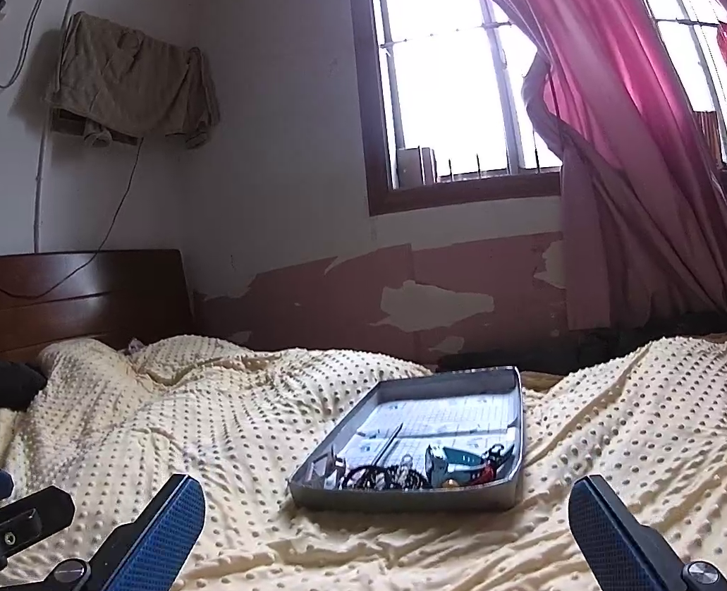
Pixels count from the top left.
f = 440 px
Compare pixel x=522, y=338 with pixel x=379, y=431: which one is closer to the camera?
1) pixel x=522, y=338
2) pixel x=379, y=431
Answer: 2
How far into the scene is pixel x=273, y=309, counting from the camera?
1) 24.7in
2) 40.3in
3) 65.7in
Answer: 3
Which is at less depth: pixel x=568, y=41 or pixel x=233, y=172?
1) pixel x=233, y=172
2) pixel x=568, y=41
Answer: 2
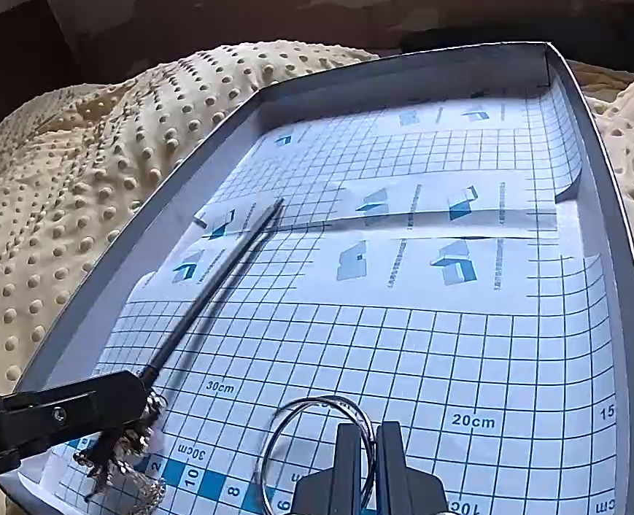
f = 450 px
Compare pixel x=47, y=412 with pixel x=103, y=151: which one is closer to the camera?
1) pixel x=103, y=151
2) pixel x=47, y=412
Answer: 2
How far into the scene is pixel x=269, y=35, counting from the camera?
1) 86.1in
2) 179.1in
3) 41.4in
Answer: 3
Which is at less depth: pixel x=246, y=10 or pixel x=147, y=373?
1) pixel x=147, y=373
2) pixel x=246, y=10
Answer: 1
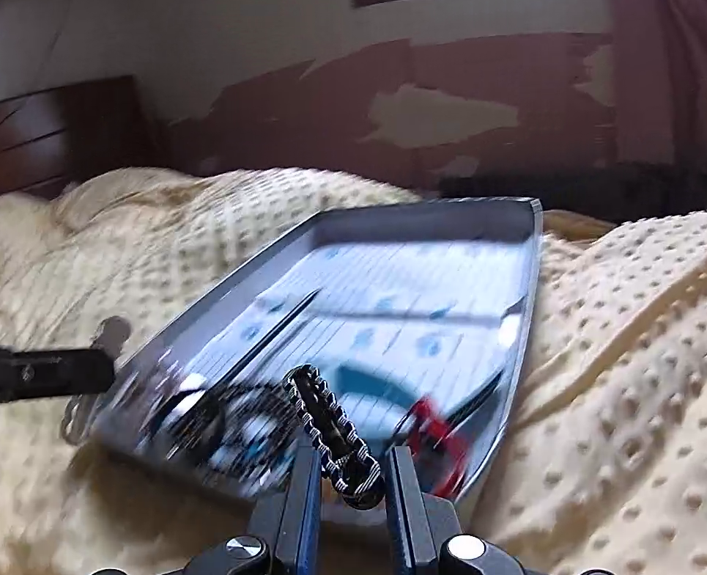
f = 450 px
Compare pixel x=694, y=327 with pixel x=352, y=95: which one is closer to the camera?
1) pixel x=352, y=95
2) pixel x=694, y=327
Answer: 2
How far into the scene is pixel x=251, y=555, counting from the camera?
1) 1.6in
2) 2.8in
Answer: 2
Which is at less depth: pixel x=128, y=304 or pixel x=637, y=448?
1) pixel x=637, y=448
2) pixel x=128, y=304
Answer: 1
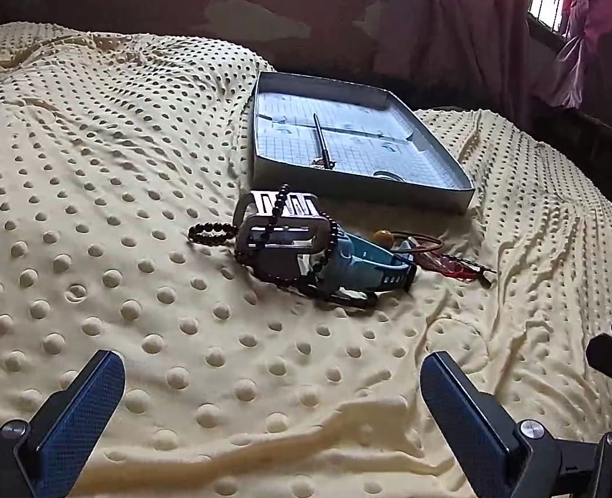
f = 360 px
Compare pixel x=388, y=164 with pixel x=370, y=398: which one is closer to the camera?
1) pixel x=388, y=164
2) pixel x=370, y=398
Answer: 2
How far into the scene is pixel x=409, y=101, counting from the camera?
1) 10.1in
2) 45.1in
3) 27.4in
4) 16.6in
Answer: 2
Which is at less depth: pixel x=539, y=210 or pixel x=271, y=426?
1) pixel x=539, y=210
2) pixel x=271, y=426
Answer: 2
